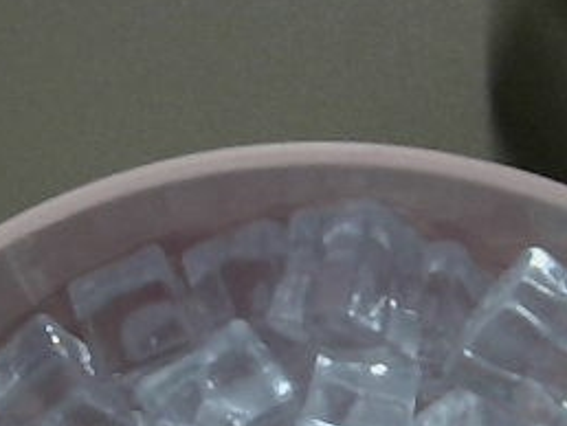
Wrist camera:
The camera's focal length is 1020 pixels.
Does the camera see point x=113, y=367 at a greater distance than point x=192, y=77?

No

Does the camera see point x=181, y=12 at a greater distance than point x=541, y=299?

Yes

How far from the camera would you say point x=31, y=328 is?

18 centimeters

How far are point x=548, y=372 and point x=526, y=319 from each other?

1 centimeter

